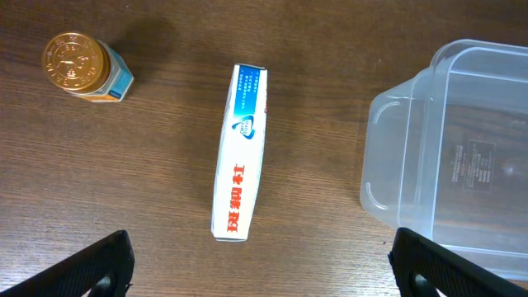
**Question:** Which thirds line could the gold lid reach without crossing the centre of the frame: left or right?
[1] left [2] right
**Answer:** [1] left

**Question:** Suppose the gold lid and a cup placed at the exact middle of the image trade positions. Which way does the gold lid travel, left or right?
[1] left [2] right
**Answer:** [2] right

